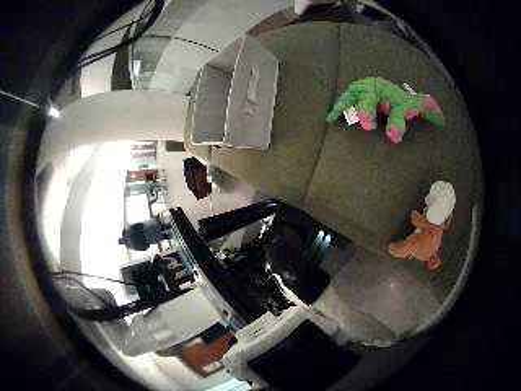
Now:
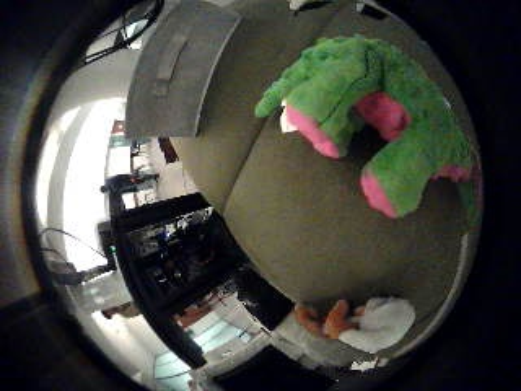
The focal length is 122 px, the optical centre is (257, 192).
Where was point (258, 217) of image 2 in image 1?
[340, 184]
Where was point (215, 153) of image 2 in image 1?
[292, 155]
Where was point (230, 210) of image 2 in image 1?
[312, 193]
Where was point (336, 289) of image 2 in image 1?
[403, 206]
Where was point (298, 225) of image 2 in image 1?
[368, 173]
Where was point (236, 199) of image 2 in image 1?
[319, 180]
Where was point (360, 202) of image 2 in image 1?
[388, 147]
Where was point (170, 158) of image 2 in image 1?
[200, 193]
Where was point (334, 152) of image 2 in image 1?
[371, 126]
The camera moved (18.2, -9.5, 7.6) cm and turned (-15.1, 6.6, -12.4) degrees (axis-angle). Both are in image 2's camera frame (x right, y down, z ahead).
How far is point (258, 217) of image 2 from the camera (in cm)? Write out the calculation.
Match in image 1: (340, 184)
Lens distortion: too large to triangulate
Estimated depth ≈ 20.9 cm
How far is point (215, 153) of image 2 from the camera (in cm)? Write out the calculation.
Match in image 1: (292, 155)
Lens distortion: small
Without the rotation = (292, 155) rotated by (15.1, -6.6, 12.4) degrees = (292, 126)
Parallax in x = 292 - 215 = 77 px
Pixels from centre = 292 - 257 = 35 px
Depth = (focal length × move right - pixels from centre × move ahead) / parallax = (122 × 18.2 - 35 × 7.6) / 77 = (2220.4 - 266) / 77 = 1954.4 / 77 = 25.4 cm
